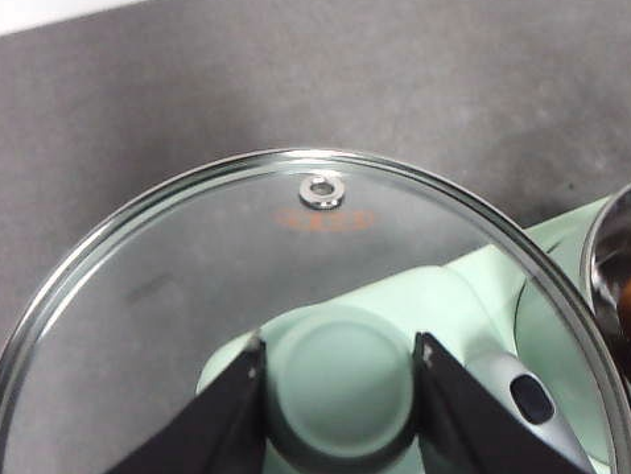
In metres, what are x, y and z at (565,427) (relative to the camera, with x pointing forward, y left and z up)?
(0.278, -0.116, -0.088)

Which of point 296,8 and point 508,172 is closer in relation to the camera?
point 508,172

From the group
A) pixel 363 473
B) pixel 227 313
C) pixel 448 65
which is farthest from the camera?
pixel 448 65

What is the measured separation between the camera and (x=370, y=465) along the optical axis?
10.5 centimetres

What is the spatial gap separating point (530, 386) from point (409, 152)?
233 millimetres

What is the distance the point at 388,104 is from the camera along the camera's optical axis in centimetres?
48.5

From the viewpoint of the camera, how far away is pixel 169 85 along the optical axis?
474 millimetres

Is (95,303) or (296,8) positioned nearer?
(95,303)

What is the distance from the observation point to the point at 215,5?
1.667ft

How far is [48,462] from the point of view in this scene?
0.149m

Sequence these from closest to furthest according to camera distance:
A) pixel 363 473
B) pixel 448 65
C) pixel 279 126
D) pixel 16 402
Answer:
pixel 363 473
pixel 16 402
pixel 279 126
pixel 448 65

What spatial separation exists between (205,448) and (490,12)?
533 mm

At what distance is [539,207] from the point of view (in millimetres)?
461

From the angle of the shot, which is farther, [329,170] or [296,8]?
[296,8]

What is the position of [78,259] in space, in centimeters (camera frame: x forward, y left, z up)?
(15.9, 6.1, -0.6)

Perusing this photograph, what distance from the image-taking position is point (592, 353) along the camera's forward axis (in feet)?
0.522

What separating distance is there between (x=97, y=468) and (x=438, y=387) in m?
0.097

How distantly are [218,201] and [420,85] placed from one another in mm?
362

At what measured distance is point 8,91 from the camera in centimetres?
45.9

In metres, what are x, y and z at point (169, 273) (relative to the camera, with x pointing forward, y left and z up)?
(0.169, 0.040, -0.010)

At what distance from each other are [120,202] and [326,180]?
0.292 meters

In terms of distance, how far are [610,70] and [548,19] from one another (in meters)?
0.073

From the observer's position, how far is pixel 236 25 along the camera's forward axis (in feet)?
1.647
